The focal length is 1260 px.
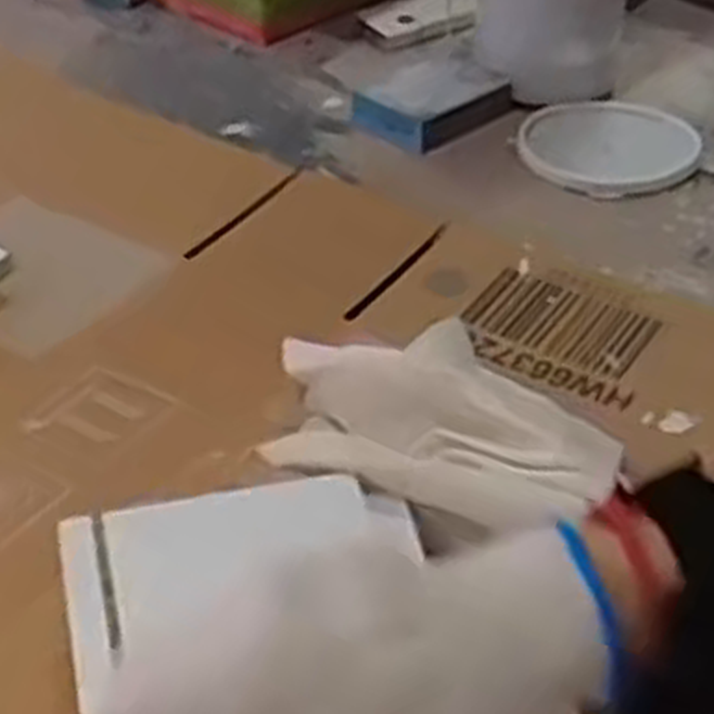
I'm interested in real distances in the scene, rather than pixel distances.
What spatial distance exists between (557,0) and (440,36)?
97mm

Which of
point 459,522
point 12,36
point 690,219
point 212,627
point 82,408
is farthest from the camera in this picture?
point 12,36

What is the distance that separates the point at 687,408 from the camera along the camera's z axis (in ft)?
2.075

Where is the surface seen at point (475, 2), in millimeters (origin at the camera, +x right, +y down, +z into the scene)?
(94, -276, 1009)

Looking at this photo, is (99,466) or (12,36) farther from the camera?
(12,36)

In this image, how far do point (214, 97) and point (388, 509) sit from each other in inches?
20.55

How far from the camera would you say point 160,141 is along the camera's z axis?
2.851ft

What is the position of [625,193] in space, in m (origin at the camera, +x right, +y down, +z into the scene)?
(0.178, -0.107, 0.835)

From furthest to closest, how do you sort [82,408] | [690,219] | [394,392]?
[690,219] → [82,408] → [394,392]

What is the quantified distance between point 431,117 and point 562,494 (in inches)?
18.25

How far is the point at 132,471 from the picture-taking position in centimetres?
61.9

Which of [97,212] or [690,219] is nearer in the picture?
[690,219]

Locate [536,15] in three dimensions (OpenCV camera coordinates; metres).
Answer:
(0.145, -0.272, 1.029)

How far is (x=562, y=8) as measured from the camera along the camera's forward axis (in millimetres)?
1026

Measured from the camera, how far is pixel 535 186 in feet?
2.792

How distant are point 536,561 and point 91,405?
14.46 inches

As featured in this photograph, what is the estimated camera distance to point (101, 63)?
1065mm

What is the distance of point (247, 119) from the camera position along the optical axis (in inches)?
37.15

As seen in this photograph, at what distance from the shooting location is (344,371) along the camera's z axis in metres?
0.597

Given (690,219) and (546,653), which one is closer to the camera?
(546,653)

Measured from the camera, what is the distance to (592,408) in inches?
25.15

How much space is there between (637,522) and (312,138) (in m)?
0.627

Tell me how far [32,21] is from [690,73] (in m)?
0.547
